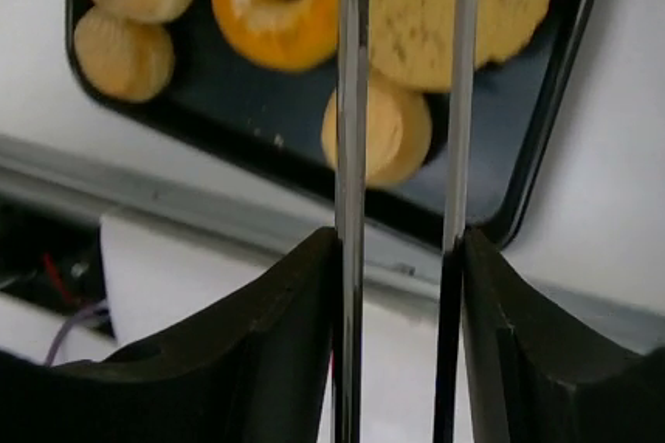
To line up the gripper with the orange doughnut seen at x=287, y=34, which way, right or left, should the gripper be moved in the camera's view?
left
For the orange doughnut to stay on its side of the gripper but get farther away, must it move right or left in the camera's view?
left
